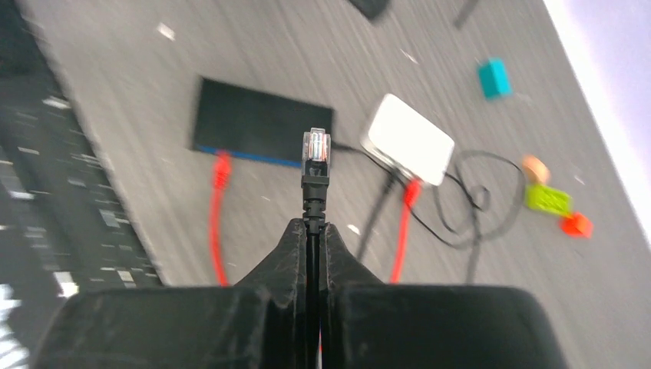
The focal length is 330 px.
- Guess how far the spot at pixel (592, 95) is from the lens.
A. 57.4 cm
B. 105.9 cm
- A.
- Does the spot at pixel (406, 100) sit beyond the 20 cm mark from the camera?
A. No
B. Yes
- B.
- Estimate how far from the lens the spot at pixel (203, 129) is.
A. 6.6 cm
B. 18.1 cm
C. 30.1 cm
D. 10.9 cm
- C.
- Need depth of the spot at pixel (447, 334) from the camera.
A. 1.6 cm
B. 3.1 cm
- B.
